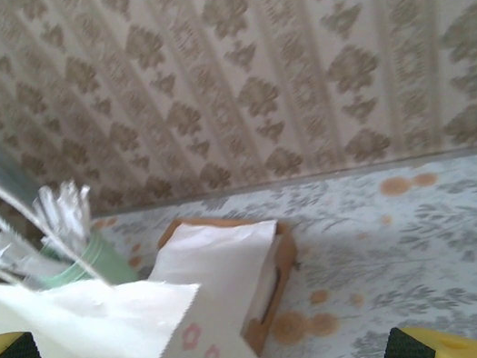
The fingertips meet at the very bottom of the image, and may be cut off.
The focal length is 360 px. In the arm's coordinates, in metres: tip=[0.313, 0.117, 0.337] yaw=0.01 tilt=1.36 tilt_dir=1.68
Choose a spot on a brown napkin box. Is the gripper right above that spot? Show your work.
Brown napkin box: pixel (225, 257)
Where the gripper would land: below the picture
Gap right in the picture: about -0.100 m
Gap up in the picture: about 0.309 m
Picture right, in the arm's axes = (cos(yaw), sin(yaw)) = (cos(0.01), sin(0.01)) = (1.000, 0.010)
Picture up, in the arm's axes = (-sin(yaw), cos(yaw)) = (-0.010, 1.000)
Move = gap right * picture right + gap up * picture up = -0.100 * (1.000, 0.010) + 0.309 * (-0.010, 1.000) = (-0.103, 0.308) m
New position = tip + move = (0.313, 0.117) + (-0.103, 0.308) = (0.210, 0.425) m
Length of the move = sqrt((-0.103)^2 + 0.308^2) = 0.325 m
Lined up (within 0.02 m)? 0.325 >= 0.02, so no
